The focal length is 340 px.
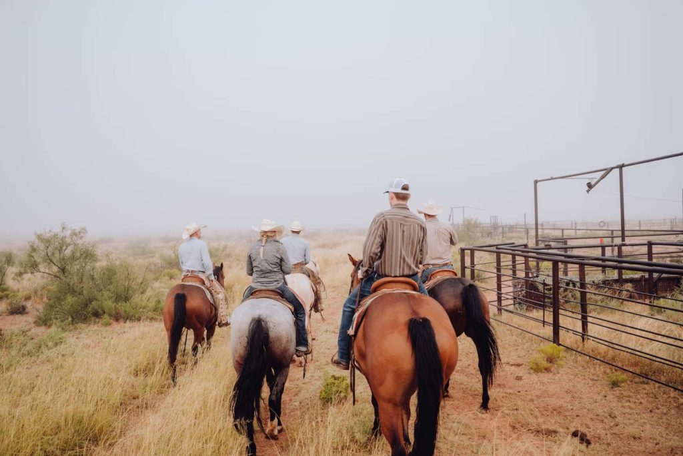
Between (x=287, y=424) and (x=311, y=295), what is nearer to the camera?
(x=287, y=424)

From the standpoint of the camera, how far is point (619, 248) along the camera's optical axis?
8516 millimetres

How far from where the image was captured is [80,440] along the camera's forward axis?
12.6ft

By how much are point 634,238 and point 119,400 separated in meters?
47.2

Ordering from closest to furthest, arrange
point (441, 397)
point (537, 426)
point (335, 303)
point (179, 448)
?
1. point (441, 397)
2. point (179, 448)
3. point (537, 426)
4. point (335, 303)

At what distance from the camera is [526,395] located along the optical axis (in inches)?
189

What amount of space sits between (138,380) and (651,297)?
37.0 feet

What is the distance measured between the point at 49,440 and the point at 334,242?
3553 centimetres

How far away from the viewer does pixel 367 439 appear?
3.81 m

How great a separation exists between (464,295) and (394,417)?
7.86ft

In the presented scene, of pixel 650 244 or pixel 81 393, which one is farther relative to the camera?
pixel 650 244

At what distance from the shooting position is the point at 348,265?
18109mm

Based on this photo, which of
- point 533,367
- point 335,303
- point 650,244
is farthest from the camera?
point 335,303

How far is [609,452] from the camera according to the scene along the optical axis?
348 cm

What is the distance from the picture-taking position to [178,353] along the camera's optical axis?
686 centimetres

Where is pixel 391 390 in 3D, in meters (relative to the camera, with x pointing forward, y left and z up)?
(2.80, -0.41, -1.35)

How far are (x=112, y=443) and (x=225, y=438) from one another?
4.95 feet

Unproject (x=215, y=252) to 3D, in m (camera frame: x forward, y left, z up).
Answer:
(17.56, 6.58, -1.29)

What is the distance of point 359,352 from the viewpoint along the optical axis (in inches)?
133

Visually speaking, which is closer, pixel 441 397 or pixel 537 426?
pixel 441 397

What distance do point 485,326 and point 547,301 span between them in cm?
536

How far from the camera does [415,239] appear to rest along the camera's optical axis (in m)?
3.57

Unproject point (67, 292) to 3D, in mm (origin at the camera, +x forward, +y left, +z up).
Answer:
(9414, 7694, -1795)
